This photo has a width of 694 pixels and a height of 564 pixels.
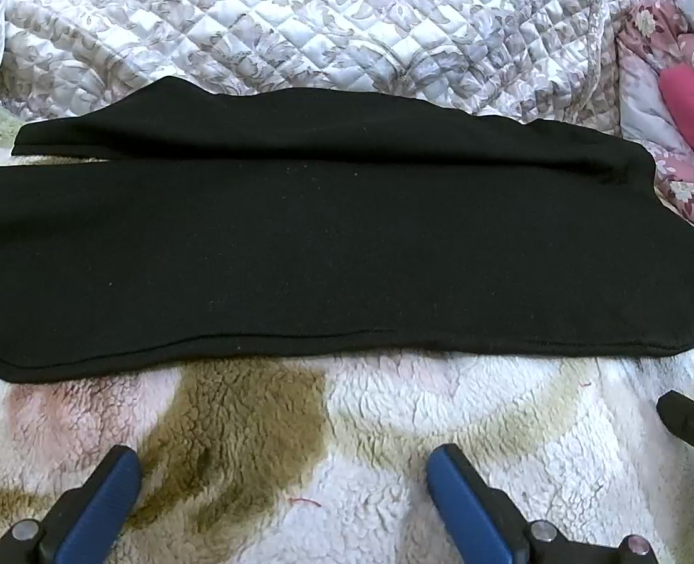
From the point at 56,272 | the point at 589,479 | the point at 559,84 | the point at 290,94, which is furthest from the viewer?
the point at 559,84

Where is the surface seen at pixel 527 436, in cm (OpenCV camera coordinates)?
(6.3, 4.9, 11.2)

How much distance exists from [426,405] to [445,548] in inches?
1.80

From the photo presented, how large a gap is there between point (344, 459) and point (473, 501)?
0.132ft

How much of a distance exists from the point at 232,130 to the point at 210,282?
0.451 feet

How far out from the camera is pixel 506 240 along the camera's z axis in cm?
18.8

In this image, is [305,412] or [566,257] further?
[566,257]

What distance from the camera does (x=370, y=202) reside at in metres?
0.199

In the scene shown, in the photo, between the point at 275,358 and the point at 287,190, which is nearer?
the point at 275,358

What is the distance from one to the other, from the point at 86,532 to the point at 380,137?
25.8 cm

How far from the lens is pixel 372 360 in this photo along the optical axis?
0.128 meters

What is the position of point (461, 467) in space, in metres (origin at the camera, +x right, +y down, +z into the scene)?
(0.032, 0.046, 0.088)

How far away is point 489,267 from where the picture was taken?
0.551 feet

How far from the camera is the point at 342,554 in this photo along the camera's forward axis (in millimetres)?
80

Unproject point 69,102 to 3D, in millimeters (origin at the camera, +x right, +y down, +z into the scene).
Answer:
(-298, -223, 320)

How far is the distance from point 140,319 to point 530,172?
27.2cm

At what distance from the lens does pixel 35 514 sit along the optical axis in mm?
69

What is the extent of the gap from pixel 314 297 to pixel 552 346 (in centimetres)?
9.8

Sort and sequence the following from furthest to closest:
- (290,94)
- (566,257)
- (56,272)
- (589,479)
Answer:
(290,94), (566,257), (56,272), (589,479)

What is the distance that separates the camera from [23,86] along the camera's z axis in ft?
0.928

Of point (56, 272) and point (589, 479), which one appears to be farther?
point (56, 272)

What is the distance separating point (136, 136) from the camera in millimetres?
211

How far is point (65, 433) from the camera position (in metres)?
0.095
